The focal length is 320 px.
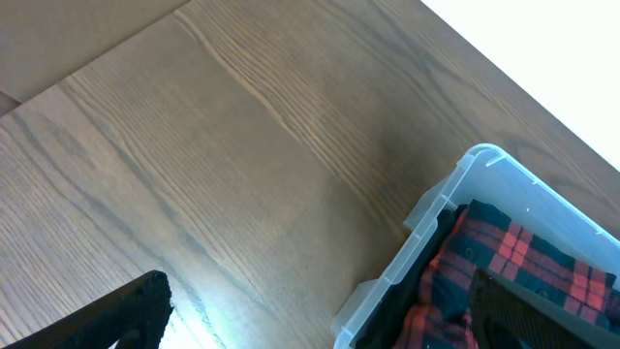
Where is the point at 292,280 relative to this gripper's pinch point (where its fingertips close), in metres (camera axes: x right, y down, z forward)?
(-0.025, 0.101, 0.305)

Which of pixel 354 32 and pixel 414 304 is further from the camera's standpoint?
pixel 354 32

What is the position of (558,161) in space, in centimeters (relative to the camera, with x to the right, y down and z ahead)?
(39.6, -2.2, 50.0)

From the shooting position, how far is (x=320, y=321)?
1.285ft

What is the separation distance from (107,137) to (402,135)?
1.371 ft

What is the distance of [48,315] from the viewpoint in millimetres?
358

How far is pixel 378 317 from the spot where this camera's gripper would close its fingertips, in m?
0.292

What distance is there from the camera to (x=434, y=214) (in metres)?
0.308

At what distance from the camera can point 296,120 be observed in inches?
18.19

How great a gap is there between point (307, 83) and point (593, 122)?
0.453 m

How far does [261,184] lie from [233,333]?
0.187 metres

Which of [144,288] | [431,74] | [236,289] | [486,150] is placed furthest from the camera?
[431,74]

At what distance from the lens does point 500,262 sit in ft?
1.105

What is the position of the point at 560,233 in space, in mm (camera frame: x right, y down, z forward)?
(276, 65, 346)

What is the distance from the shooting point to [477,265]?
339 mm

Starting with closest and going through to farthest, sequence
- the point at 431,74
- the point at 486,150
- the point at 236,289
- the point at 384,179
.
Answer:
the point at 486,150 → the point at 236,289 → the point at 384,179 → the point at 431,74

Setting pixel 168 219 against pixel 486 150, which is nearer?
pixel 486 150

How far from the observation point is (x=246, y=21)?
0.499 meters

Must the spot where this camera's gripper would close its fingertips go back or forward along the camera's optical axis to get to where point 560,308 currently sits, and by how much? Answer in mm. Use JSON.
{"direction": "back", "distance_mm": 27}

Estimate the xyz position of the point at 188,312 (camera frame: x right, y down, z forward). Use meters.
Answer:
(-0.149, 0.166, 0.376)

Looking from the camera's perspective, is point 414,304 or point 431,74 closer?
point 414,304

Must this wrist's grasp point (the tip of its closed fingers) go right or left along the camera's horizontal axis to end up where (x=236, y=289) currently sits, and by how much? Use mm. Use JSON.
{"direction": "left", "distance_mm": 93}

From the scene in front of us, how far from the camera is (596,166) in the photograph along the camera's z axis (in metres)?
0.506

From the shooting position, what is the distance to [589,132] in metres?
0.504

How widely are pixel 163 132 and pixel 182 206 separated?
10.8cm

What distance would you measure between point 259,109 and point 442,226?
295 millimetres

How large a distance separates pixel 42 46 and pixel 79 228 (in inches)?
10.85
